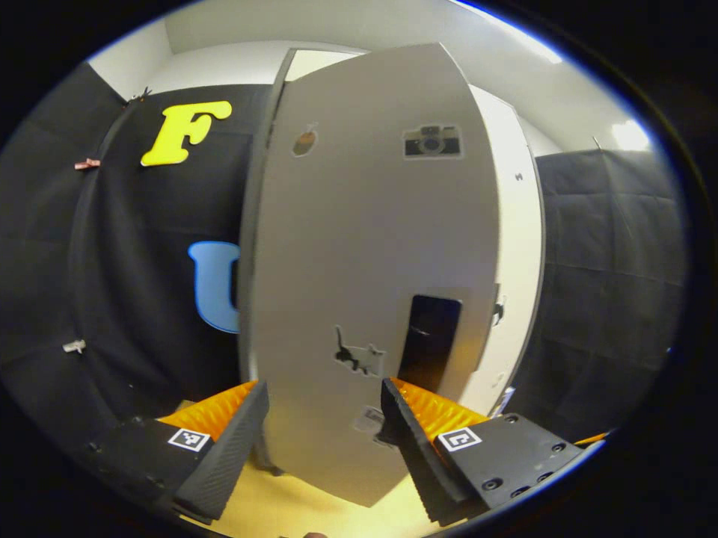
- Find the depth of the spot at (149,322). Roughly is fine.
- 21in
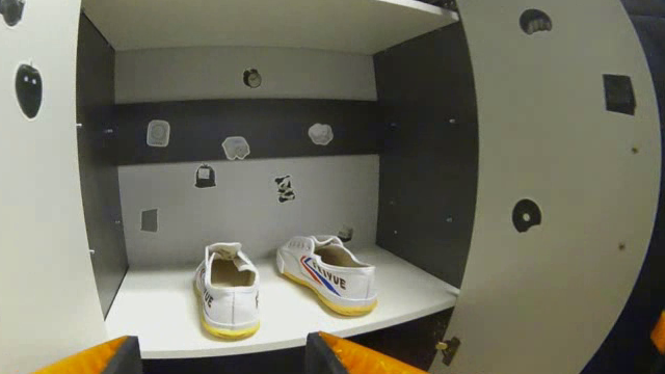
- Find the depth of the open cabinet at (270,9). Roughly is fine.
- 15in
